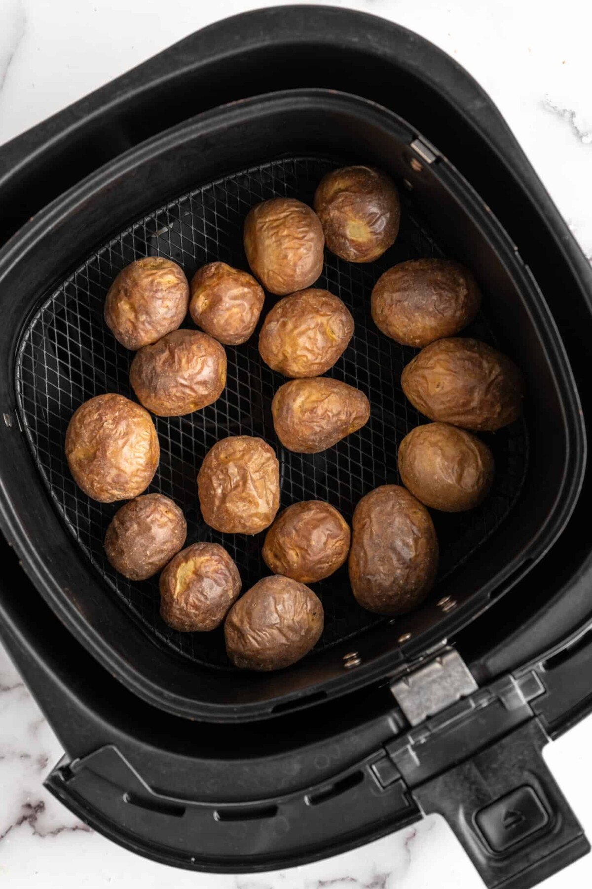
### The metal mesh grate near (244,404): how wide?
21 centimetres

### What width must the gripper clear to close on the golden brown potato near (391,551)?
4 centimetres

### Along whichever side is longest, how long is the golden brown potato near (391,551)?
5 centimetres

